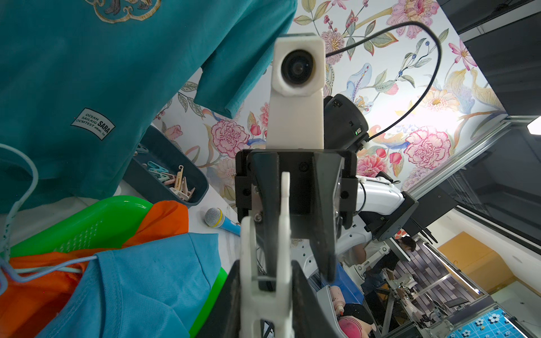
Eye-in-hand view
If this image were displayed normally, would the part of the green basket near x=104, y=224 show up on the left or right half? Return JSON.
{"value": "left"}

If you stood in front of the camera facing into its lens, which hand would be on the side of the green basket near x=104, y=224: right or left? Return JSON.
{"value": "right"}

